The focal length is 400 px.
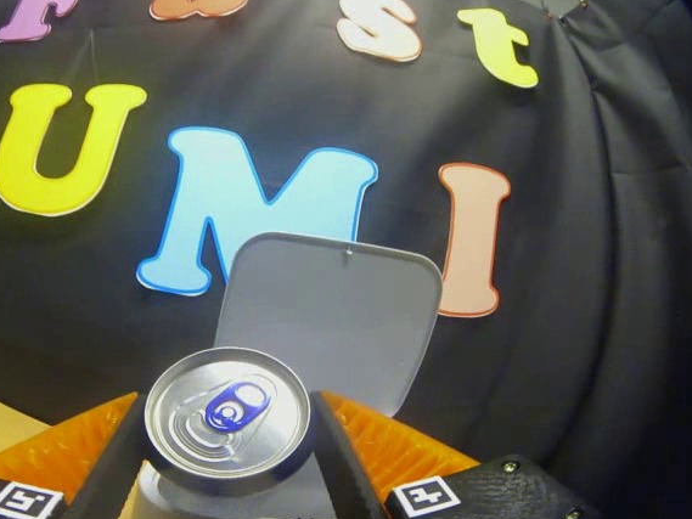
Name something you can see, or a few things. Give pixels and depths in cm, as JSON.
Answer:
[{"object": "pop can", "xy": [229, 418], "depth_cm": 12.6}, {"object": "lid", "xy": [331, 308], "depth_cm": 32.5}]

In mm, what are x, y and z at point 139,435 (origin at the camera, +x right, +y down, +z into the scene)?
(-69, 76, 114)

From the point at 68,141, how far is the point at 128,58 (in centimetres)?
20.9

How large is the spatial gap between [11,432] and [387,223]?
71.8 cm

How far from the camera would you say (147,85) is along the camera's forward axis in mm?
528

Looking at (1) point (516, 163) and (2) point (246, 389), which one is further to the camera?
(1) point (516, 163)

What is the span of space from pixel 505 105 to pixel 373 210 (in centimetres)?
39.0

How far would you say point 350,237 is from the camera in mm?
576

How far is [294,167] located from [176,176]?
0.181m

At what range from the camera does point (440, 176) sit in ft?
2.039

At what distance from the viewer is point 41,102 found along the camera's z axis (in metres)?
0.469

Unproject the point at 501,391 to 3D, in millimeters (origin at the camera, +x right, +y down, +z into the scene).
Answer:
(292, 263, 618)

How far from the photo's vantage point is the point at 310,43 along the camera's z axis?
60.0 centimetres

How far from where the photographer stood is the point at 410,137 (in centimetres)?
61.7

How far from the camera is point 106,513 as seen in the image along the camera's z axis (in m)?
0.071

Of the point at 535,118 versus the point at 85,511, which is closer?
the point at 85,511

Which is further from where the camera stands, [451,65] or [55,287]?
[451,65]

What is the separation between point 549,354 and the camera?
25.10 inches
